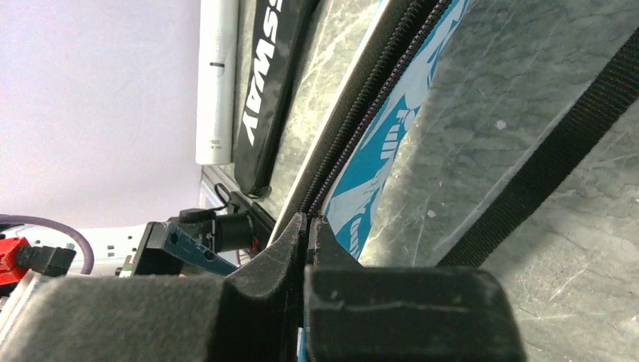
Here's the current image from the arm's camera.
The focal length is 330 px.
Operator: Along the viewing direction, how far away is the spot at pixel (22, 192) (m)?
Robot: roughly 0.603 metres
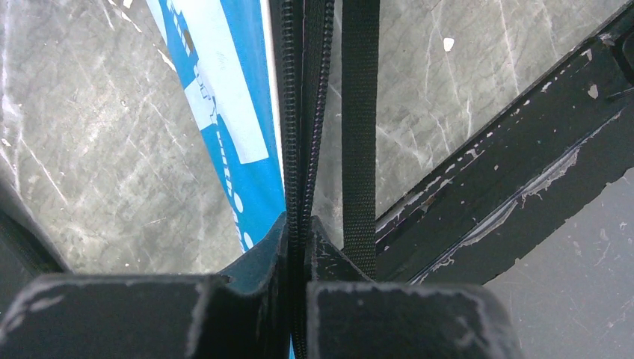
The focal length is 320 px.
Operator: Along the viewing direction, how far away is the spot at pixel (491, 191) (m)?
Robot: roughly 0.284 metres
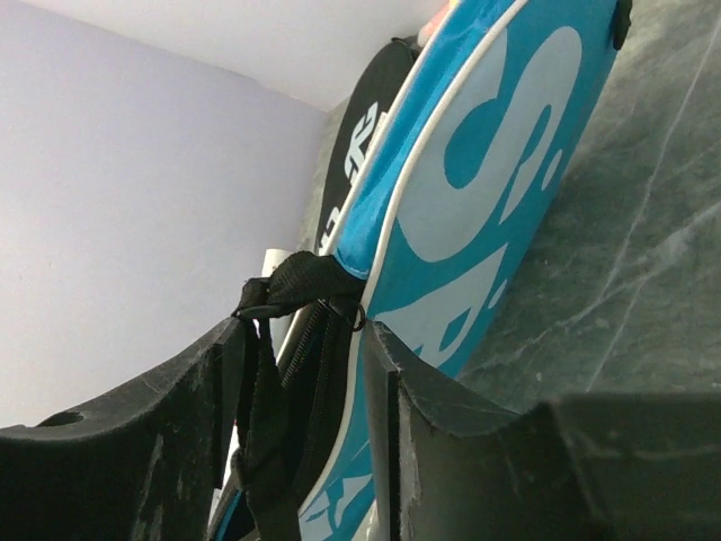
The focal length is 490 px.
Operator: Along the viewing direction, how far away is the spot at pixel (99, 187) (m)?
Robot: roughly 0.815 metres
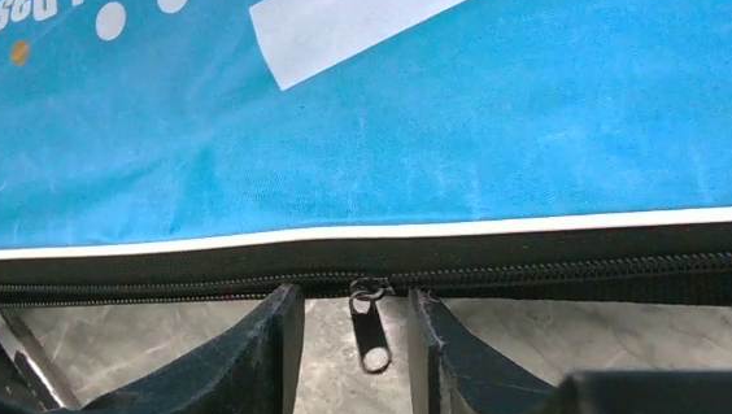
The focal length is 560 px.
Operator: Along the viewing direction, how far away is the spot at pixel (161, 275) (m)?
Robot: roughly 0.159 metres
